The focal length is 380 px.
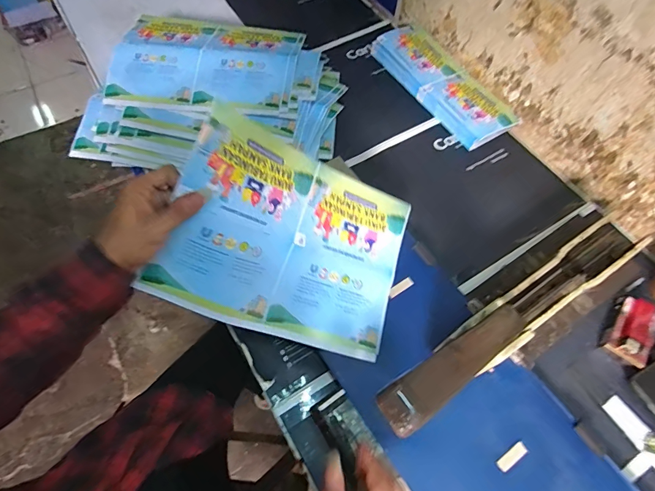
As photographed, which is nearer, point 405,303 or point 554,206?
point 405,303

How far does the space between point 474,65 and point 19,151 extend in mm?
1956

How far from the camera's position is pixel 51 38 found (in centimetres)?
213.0

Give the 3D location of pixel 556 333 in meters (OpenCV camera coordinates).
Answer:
(0.302, 0.116, 0.506)

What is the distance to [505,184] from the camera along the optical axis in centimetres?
65.2

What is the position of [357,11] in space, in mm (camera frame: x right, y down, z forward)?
(68, -533, 875)

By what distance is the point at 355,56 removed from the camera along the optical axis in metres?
0.802

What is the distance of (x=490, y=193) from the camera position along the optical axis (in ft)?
2.116

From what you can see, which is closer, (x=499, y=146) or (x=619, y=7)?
(x=619, y=7)

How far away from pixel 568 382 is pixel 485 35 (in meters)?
0.591

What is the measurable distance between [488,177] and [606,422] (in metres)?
0.391

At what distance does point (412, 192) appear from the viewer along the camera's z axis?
0.648 m

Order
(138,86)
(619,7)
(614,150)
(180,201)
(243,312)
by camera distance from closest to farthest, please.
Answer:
1. (180,201)
2. (243,312)
3. (619,7)
4. (614,150)
5. (138,86)

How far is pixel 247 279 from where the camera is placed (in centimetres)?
44.8

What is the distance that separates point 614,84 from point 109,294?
706 millimetres

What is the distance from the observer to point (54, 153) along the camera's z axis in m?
1.718

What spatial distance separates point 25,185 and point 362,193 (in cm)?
175.0

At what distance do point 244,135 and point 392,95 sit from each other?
46.4 centimetres

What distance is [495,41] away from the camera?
680 mm

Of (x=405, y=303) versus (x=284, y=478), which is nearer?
(x=405, y=303)

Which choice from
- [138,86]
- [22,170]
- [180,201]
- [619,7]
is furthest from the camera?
[22,170]

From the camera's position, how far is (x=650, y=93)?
515mm

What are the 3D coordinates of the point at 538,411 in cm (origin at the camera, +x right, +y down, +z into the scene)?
(25.3, 19.8, 46.0)
